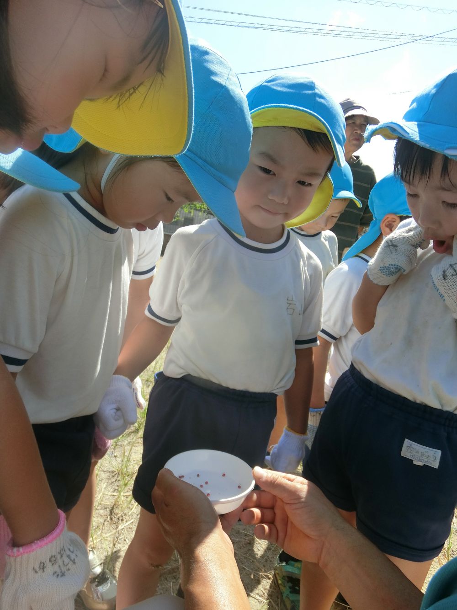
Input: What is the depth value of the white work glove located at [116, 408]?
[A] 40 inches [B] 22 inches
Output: A
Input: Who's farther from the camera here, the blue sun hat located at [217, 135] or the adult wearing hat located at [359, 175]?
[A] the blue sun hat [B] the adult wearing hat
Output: B
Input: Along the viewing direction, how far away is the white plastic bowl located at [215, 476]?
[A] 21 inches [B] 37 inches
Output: B
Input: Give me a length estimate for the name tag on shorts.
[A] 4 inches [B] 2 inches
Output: B
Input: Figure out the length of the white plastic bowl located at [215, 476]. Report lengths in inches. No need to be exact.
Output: 5 inches
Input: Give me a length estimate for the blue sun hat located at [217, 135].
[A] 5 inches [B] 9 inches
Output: B
